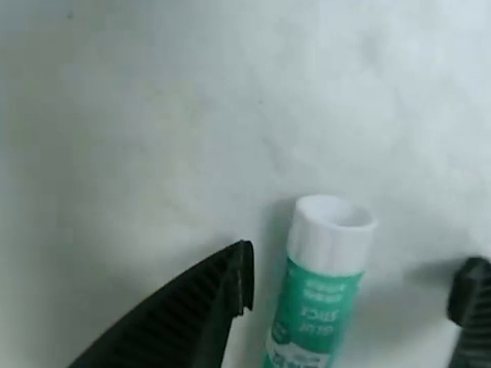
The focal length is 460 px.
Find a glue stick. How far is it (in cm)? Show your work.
Pixel: (318, 307)
Opposite edges: (274, 315), (344, 330)
Apparent span = sqrt((344 - 274)^2 + (330 - 315)^2) = 72 px
Actual span ≈ 2.1 cm
Depth = focal length * actual span / apparent span = 460 * 2.1 / 72 = 13.4 cm
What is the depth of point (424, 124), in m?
0.124
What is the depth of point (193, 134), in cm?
13.3
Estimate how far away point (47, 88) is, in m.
0.130
